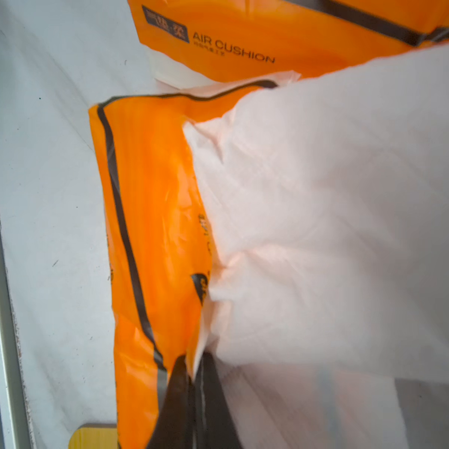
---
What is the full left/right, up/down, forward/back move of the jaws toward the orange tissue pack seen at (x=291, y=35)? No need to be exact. Estimate: 4 centimetres right, 11 centimetres up and 6 centimetres forward.
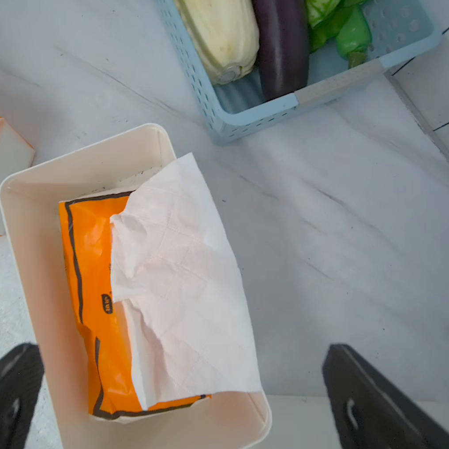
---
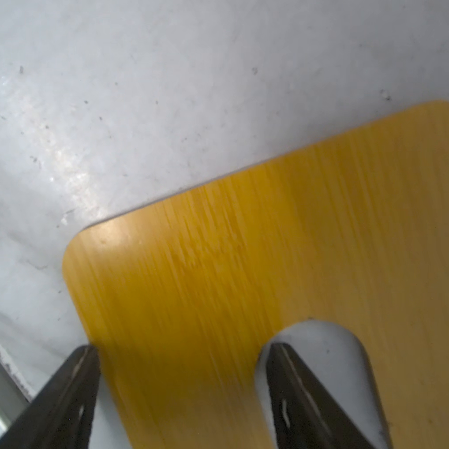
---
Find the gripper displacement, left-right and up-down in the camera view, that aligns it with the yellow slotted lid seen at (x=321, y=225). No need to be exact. Move 4 centimetres right and 4 centimetres up to align with the yellow slotted lid seen at (x=321, y=225).
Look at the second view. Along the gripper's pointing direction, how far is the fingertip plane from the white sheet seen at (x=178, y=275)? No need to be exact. About 9 centimetres, forward only.
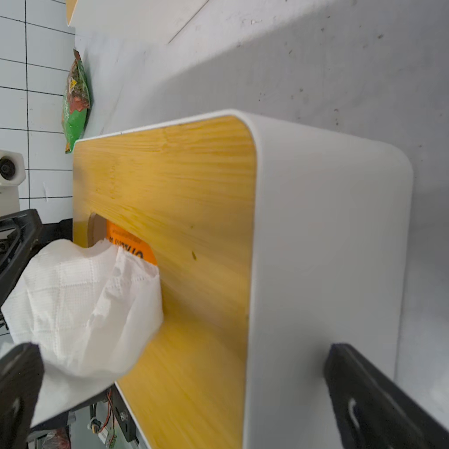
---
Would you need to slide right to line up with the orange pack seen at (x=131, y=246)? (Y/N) N
